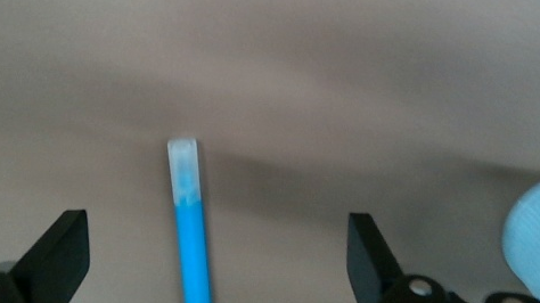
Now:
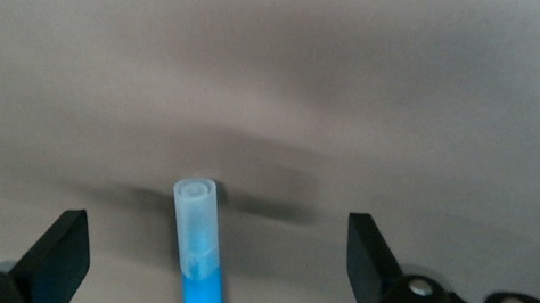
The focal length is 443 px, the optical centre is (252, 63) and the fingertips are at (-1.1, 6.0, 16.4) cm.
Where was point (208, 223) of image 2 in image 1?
[192, 168]
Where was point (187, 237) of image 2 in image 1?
[177, 177]
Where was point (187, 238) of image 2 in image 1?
[177, 178]
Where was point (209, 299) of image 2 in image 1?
[194, 220]
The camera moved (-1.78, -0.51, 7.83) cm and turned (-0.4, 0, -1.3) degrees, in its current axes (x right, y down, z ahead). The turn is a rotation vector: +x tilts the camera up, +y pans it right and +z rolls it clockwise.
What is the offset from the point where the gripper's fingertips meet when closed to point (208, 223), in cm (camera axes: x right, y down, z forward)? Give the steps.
Match in image 1: (192, 168)
Lens distortion: small
Corrected for the turn = (192, 168) rotated by (0.4, 0, 1.3) degrees = (190, 163)
Shift in y = 163 − 223 = -60 px
Pixels from centre = 163 − 63 = 100 px
Depth = (focal length × move down − pixels from centre × move ahead) ÷ shift = (443 × (-0.51) − 100 × 7.83) ÷ (-60) = (-225.93 − 783) ÷ (-60) = -1008.93 ÷ (-60) = 16.8 cm
Right of the camera = (x − centre x) × depth ÷ focal length = (208 − 252) × 16.8 ÷ 443 = -1.7 cm
Down from the camera = (y − centre y) × depth ÷ focal length = (223 − 63) × 16.8 ÷ 443 = 6.1 cm
Offset = (right, down, depth) − fingertips = (-1.7, 6.1, 16.8) − (-1.1, 6.0, 16.4) = (-0.6, 0.1, 0.4) cm
Would closing now pinch that exact spot? yes
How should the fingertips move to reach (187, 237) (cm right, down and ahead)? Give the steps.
Match in image 1: (177, 177)
Lens distortion: small
Corrected for the turn = (177, 177) rotated by (0.4, 0, 1.3) degrees = (175, 172)
Shift in y = 172 − 237 = -65 px
Pixels from centre = 172 − 63 = 109 px
Depth = (focal length × move down − pixels from centre × move ahead) ÷ shift = (443 × (-0.51) − 109 × 7.83) ÷ (-65) = (-225.93 − 853.47) ÷ (-65) = -1079.4 ÷ (-65) = 16.6 cm
Right of the camera = (x − centre x) × depth ÷ focal length = (187 − 252) × 16.6 ÷ 443 = -2.4 cm
Down from the camera = (y − centre y) × depth ÷ focal length = (237 − 63) × 16.6 ÷ 443 = 6.5 cm
Offset = (right, down, depth) − fingertips = (-2.4, 6.5, 16.6) − (-1.1, 6.0, 16.4) = (-1.3, 0.5, 0.2) cm
Would closing now pinch that exact spot? yes
